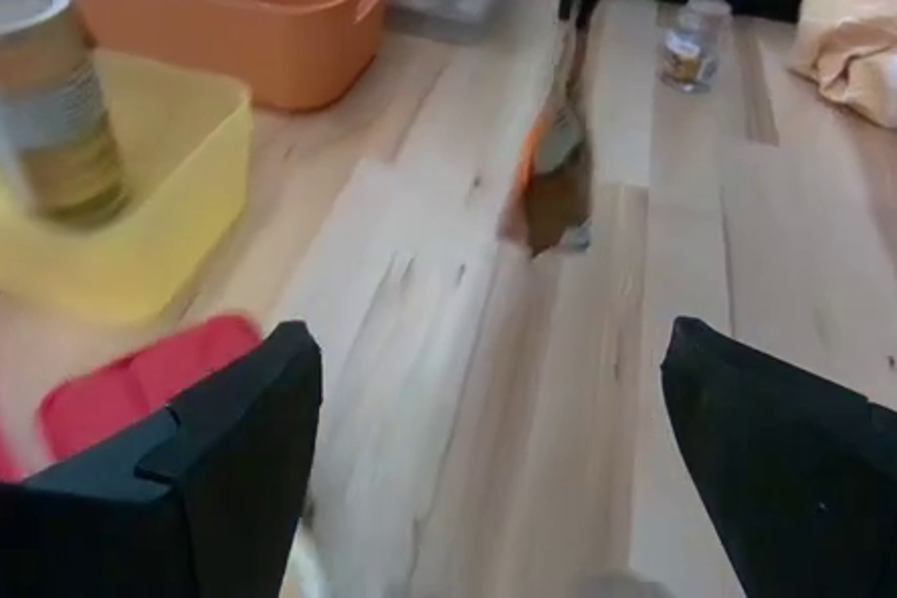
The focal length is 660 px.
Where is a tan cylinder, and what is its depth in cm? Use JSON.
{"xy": [5, 23], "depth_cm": 28.3}
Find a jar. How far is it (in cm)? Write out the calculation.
Pixel: (691, 41)
Opposite edges: (665, 35), (717, 49)
Span in the image = sqrt((717 - 665)**2 + (49 - 35)**2) = 54 px
Real span ~ 3.9 cm
Depth = focal length * real span / span in the image = 660 * 3.9 / 54 = 47.7 cm
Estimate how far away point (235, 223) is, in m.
0.364
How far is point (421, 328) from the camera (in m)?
0.320
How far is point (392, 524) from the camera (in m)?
0.250
